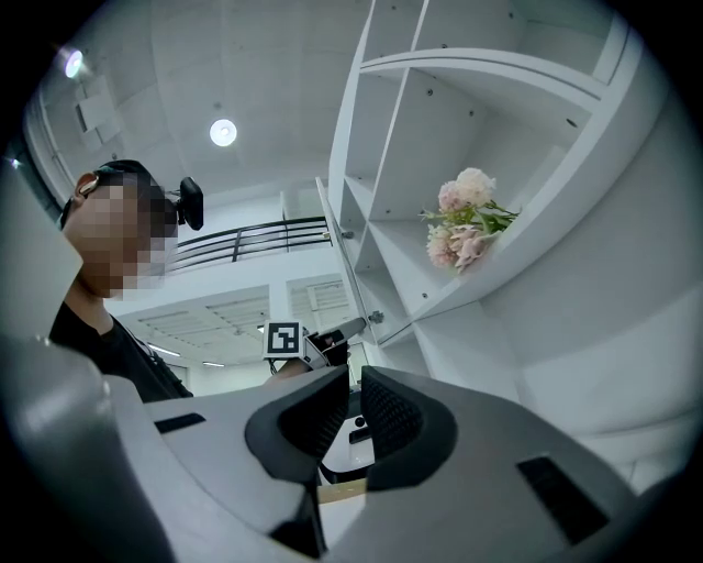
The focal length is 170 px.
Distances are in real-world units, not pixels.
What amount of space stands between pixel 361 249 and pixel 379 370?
545 mm

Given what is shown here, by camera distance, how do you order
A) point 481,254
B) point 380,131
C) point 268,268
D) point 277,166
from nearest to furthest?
point 481,254 → point 380,131 → point 268,268 → point 277,166

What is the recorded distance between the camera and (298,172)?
10.784 ft

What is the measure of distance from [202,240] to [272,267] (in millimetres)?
1889

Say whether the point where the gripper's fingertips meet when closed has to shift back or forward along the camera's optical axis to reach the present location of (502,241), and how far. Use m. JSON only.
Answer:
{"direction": "forward", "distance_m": 0.032}

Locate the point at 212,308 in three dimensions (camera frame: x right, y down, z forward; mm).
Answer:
(-2629, 487, 2510)

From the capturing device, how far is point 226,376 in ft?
14.120

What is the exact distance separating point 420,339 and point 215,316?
12.084 feet

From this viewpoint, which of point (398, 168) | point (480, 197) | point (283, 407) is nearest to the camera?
point (283, 407)

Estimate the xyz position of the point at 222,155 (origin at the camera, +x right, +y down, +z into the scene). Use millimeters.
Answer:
(-2741, -2633, 2393)

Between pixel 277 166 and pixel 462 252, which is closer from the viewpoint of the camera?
pixel 462 252

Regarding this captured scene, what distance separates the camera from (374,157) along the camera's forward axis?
0.591 meters

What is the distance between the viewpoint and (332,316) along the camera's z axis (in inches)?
153.36

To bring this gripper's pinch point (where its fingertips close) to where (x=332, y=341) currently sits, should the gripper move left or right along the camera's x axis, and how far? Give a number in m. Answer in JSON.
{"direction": "left", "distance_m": 0.035}

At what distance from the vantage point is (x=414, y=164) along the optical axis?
1.160 feet

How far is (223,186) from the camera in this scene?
291.2 centimetres

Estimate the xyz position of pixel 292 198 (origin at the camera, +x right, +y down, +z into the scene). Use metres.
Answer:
(-1.534, -2.088, 3.742)

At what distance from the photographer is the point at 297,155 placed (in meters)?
3.001

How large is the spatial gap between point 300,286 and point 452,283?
2172mm

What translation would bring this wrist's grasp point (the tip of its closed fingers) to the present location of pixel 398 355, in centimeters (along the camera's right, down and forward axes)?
(16.5, 21.2, 45.3)

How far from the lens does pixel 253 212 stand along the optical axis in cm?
327.1

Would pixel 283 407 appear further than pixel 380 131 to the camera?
No

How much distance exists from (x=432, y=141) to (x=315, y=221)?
2.920m

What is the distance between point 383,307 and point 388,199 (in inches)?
16.03

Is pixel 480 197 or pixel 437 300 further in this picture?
pixel 437 300

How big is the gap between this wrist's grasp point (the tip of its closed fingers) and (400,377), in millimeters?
40

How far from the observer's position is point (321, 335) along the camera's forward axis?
29.5 cm
